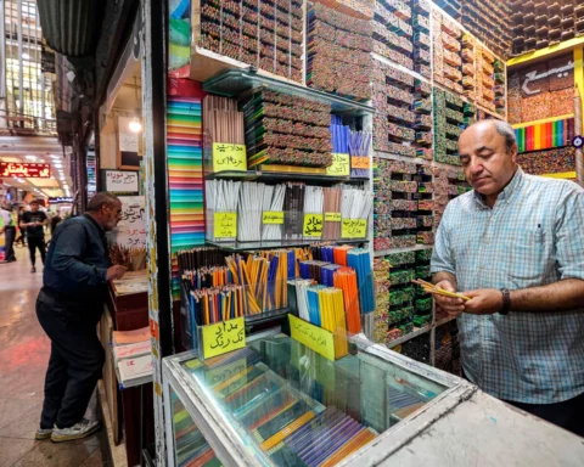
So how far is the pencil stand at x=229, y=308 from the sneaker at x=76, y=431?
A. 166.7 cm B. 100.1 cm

A

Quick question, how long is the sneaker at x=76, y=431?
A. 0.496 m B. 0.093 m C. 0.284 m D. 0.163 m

C

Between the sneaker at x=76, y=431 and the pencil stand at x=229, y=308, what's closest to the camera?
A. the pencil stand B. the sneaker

A

